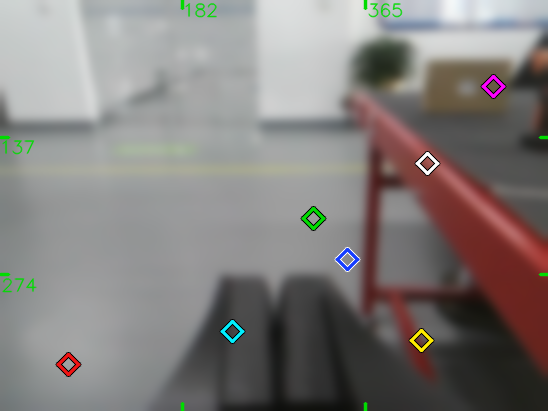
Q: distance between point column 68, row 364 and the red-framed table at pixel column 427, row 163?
4.0 ft
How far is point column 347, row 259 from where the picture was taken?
6.4 ft
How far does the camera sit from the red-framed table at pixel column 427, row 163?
2.5 ft
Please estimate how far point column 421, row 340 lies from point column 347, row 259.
1.9 ft
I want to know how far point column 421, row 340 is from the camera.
4.6 ft
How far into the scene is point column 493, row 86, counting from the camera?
3.5 ft
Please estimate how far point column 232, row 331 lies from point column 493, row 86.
3.8 ft
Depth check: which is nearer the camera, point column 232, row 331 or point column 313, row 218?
point column 232, row 331
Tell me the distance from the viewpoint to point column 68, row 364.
4.4 ft
